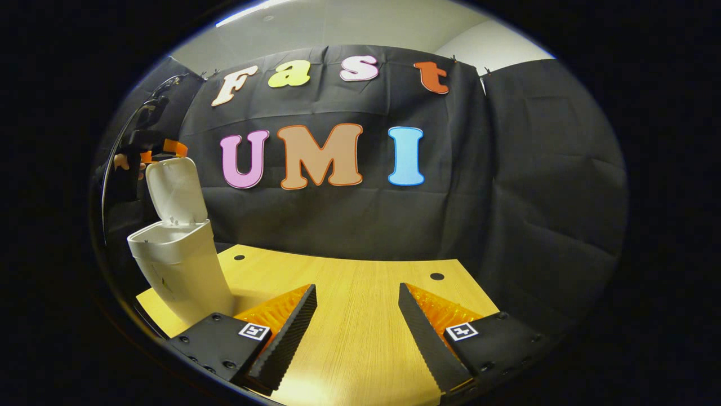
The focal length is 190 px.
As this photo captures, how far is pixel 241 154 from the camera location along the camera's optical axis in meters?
0.708

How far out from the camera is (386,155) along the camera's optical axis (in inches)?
27.66

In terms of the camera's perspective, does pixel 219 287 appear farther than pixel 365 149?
No

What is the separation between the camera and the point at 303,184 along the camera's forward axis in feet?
2.419

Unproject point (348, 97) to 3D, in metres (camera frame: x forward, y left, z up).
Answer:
(0.647, 0.028, 0.607)

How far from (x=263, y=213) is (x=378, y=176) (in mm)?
536

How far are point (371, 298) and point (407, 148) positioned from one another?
2.109ft

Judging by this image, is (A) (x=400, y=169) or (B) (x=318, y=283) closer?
(B) (x=318, y=283)

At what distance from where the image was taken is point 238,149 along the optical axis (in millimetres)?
701

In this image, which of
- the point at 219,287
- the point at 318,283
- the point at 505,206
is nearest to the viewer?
the point at 219,287

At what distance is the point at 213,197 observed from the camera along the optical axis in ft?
2.402

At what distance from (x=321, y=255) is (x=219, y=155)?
0.775 m

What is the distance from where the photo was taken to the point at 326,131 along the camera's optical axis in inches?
26.98

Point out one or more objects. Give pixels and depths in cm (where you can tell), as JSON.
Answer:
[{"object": "garbage bin", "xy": [180, 270]}, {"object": "desk", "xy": [349, 293], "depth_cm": 50.0}]

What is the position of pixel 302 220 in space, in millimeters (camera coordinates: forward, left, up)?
(773, 225, 4)

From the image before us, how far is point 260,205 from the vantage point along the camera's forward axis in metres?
0.764

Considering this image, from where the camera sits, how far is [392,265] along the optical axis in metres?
0.679

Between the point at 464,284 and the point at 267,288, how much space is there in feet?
2.071
